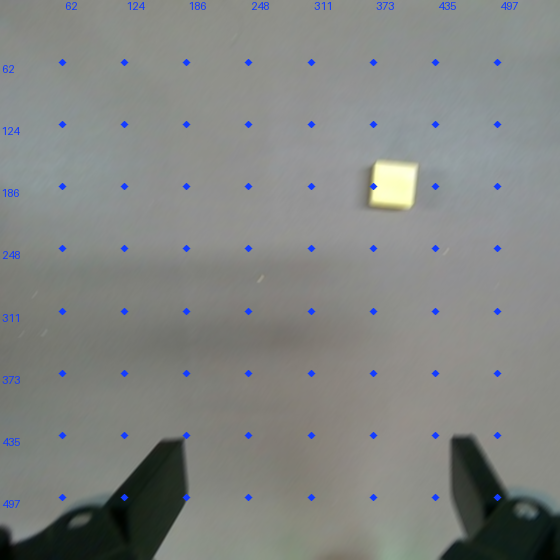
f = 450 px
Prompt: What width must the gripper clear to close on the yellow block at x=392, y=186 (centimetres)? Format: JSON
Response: {"value_cm": 5.5}

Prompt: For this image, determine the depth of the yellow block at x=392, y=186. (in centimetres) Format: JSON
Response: {"value_cm": 55.1}

